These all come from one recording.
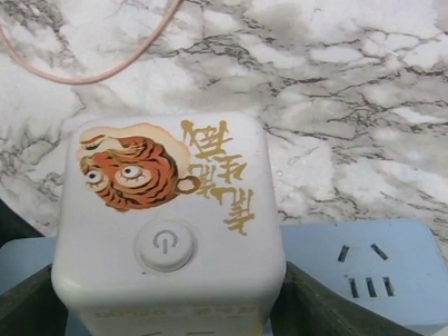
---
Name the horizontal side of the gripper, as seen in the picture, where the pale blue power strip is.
right

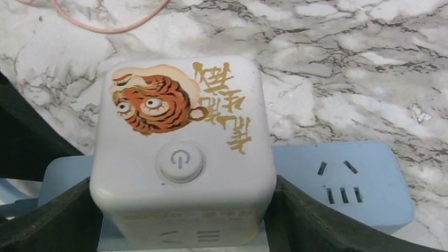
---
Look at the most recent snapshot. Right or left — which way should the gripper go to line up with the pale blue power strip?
right

